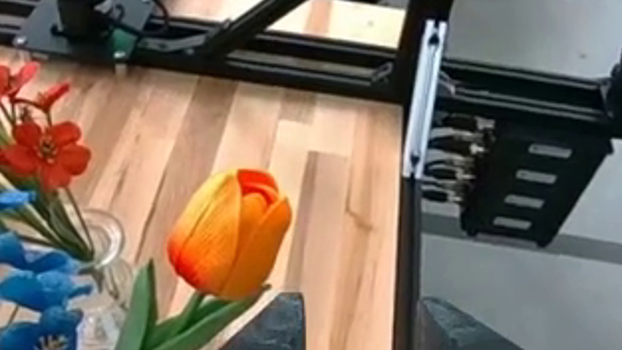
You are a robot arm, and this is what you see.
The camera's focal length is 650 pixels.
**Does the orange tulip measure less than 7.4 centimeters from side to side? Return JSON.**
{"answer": true}

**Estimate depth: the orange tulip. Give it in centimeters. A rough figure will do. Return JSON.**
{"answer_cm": 19}

